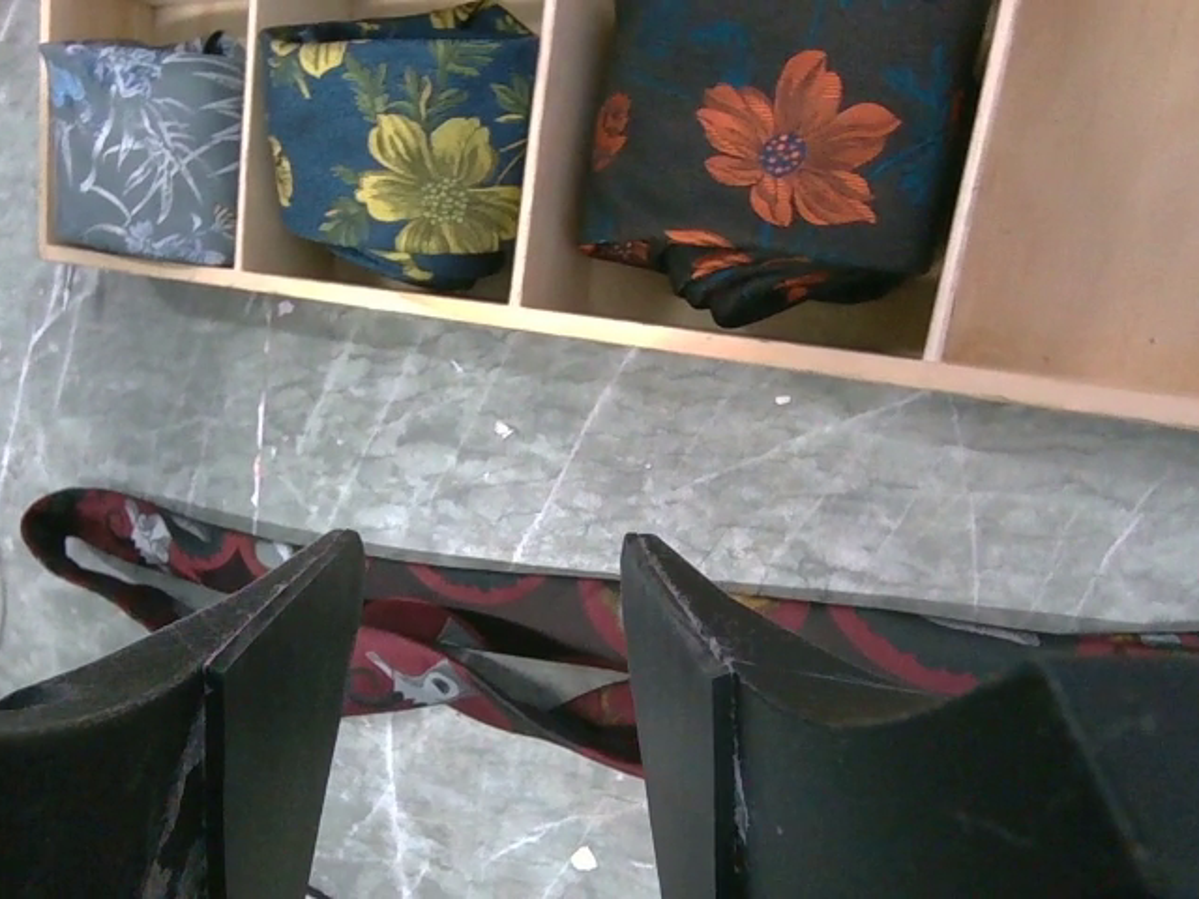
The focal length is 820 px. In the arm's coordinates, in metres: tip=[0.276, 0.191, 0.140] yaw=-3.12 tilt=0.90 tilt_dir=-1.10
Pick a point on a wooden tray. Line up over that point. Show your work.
Wooden tray: at (1106, 304)
Going straight down, the gripper lands at: (701, 472)
Error right in the picture ≈ 0.106 m
Error up in the picture ≈ 0.050 m
Picture right, in the arm's axes = (cos(yaw), sin(yaw)) = (cos(-3.12), sin(-3.12)) = (-1.000, -0.022)
Picture up, in the arm's axes = (-sin(yaw), cos(yaw)) = (0.022, -1.000)
Move = error right * picture right + error up * picture up = 0.106 * (-1.000, -0.022) + 0.050 * (0.022, -1.000) = (-0.105, -0.052) m
Goal = tip + move = (0.276, 0.191) + (-0.105, -0.052) = (0.171, 0.139) m
Length of the move = sqrt((-0.105)^2 + (-0.052)^2) = 0.117 m
Lined up before the move (within 0.02 m)? 0.117 >= 0.02, so no
